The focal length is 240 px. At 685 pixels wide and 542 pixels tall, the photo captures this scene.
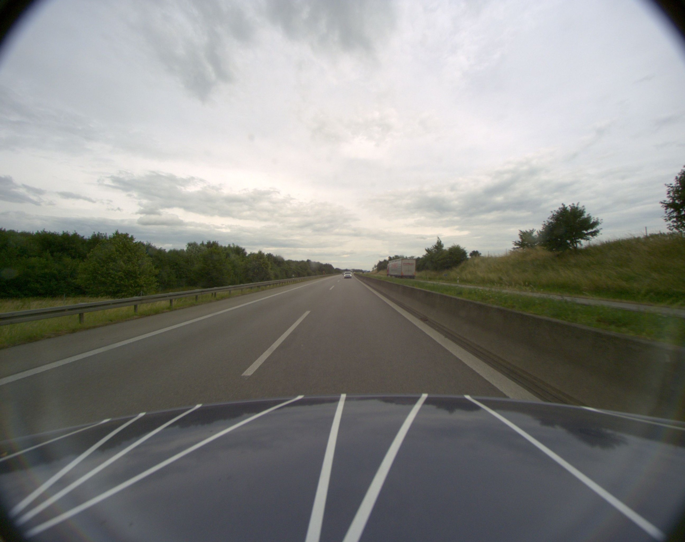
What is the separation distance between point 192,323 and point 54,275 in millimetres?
43090

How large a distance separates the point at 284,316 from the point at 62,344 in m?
5.87

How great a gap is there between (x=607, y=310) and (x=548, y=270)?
62.1 feet

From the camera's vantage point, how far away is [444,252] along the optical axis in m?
53.2

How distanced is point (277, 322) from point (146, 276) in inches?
817

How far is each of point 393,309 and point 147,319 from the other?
9933 millimetres

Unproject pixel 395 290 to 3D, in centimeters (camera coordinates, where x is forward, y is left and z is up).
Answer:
(1299, -280, -93)

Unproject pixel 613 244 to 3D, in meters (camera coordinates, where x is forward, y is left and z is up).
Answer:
(22.74, -25.46, 2.79)

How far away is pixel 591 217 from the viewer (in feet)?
78.1

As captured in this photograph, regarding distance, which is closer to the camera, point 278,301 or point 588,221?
point 278,301

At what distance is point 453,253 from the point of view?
173 feet

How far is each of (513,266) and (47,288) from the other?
63.1 meters

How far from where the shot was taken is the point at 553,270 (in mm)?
25292

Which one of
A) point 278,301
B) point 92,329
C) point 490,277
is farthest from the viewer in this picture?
point 490,277

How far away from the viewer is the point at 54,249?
4110 cm

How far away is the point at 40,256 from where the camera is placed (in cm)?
4020

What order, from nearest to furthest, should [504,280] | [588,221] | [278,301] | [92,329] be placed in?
1. [92,329]
2. [278,301]
3. [588,221]
4. [504,280]

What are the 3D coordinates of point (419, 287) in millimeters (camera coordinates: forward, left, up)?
(11445, -3613, -657)

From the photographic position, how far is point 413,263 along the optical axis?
41228mm

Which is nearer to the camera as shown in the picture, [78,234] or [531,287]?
[531,287]

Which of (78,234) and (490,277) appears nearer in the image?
(490,277)

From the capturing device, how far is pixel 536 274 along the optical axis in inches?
1050

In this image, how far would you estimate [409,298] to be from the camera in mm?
10042
